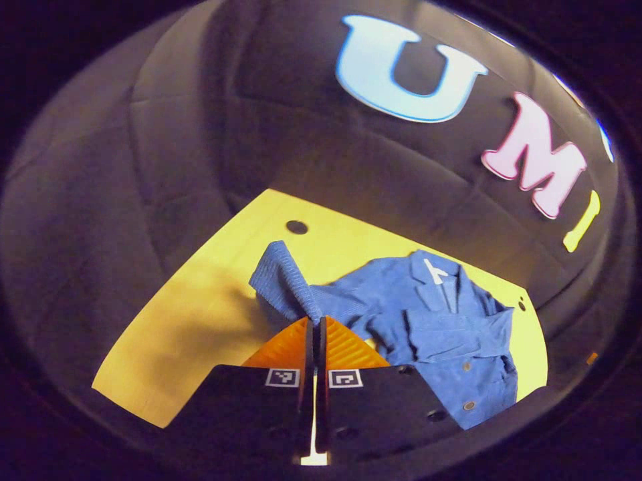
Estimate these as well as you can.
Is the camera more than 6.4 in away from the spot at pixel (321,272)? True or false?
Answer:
true
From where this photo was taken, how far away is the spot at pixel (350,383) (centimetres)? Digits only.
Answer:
6.2
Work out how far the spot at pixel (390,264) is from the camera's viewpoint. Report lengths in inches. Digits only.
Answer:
16.8
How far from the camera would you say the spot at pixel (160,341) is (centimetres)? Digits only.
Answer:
20.2
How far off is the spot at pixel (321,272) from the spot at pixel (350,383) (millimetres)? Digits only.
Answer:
331
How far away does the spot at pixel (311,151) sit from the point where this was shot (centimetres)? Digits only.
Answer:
44.1
